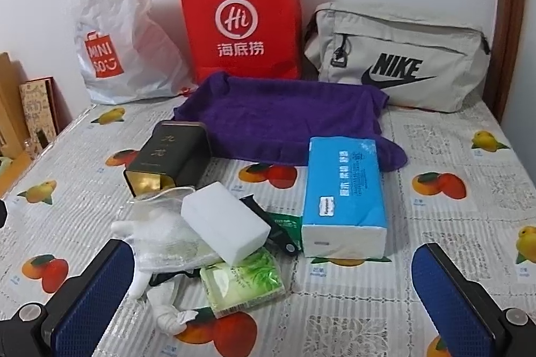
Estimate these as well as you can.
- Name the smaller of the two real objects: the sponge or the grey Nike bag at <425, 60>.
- The sponge.
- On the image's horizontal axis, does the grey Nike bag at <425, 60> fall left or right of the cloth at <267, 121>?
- Right.
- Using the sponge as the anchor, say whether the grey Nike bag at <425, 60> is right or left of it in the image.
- Right.
